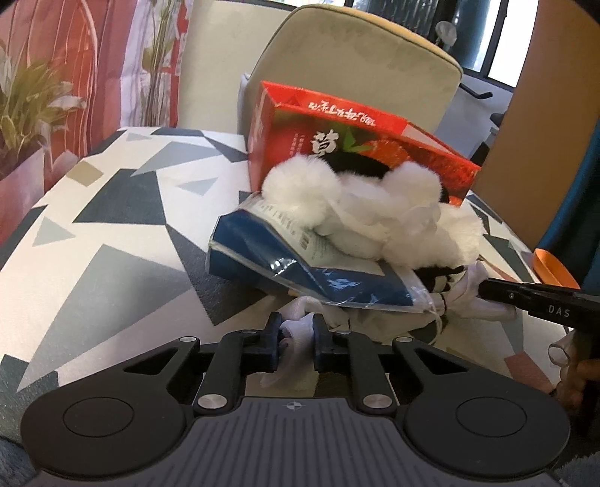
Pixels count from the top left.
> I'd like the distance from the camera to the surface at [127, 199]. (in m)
about 0.284 metres
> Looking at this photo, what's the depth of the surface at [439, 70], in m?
about 0.431 metres
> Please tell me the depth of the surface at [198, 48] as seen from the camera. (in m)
about 1.194 metres
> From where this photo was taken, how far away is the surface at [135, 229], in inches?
about 9.8 inches
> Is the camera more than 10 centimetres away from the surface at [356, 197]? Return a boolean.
true
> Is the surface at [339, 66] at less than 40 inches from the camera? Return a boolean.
true
